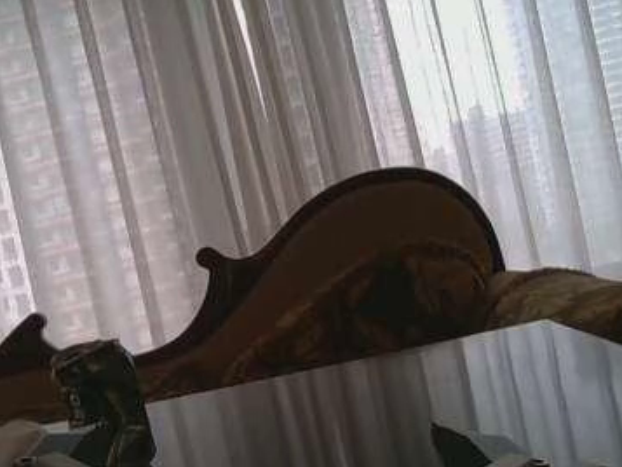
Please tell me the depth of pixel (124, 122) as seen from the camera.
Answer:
Roughly 99.1 in.
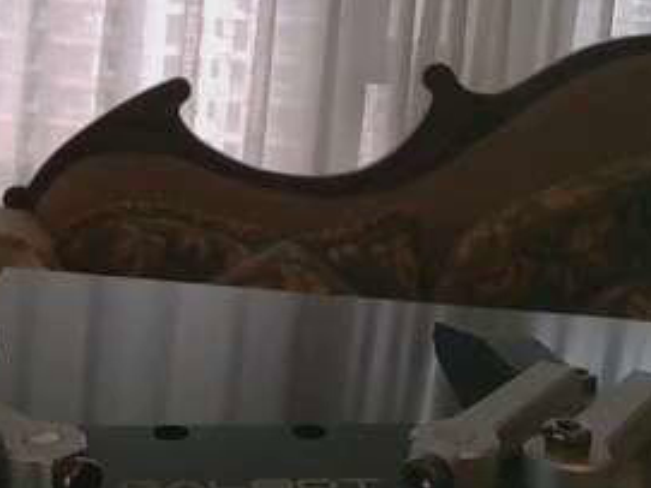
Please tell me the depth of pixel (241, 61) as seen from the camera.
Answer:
Roughly 98.5 in.
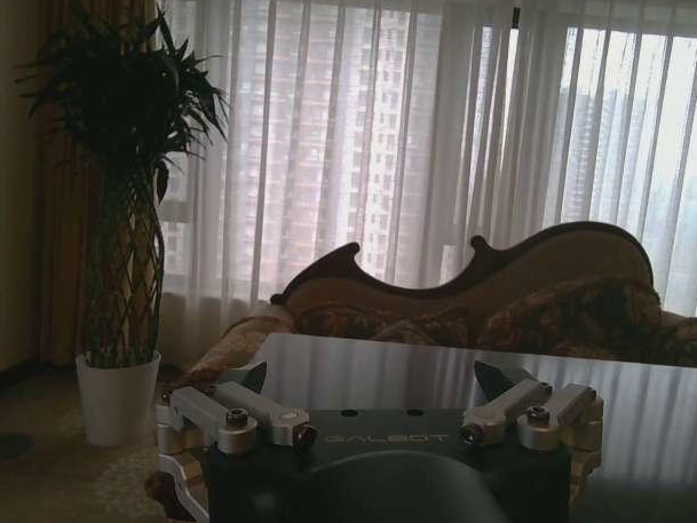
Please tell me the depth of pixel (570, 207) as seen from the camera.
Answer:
Roughly 101.0 in.
